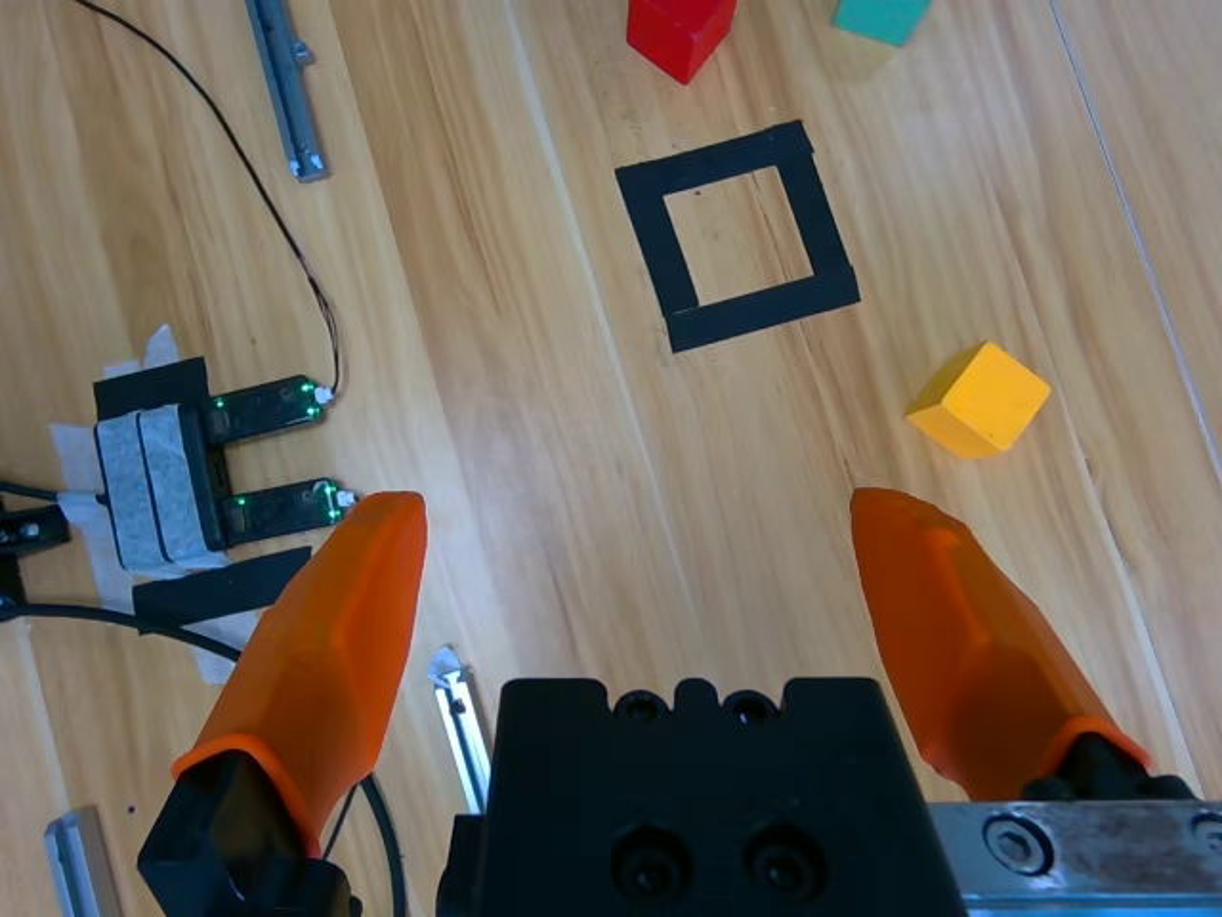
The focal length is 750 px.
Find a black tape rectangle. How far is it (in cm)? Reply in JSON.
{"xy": [737, 232], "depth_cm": 38.8}
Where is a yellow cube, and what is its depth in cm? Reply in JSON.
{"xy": [978, 400], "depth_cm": 34.3}
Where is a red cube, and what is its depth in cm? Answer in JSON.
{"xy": [678, 33], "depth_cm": 35.8}
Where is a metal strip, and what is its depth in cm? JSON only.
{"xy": [285, 86], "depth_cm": 37.2}
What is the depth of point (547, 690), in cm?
8.2
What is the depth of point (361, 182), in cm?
38.4
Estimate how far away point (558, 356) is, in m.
0.380
